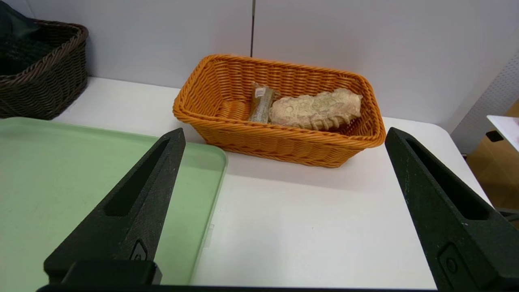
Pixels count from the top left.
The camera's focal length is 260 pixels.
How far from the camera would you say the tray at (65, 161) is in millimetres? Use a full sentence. The camera sees the tray at (65, 161) at a depth of 387 millimetres.
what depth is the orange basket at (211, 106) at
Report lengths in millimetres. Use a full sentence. The distance between the lens and the orange basket at (211, 106) is 468 millimetres.
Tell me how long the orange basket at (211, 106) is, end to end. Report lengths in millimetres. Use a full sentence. Based on the photo, the length of the orange basket at (211, 106) is estimated at 294 millimetres.
